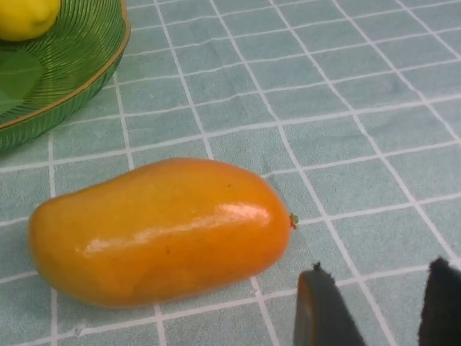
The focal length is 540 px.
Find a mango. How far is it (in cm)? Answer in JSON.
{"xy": [144, 240], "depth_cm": 22.6}
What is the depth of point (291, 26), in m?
0.436
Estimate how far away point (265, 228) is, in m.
0.233
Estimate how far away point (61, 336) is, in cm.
24.6
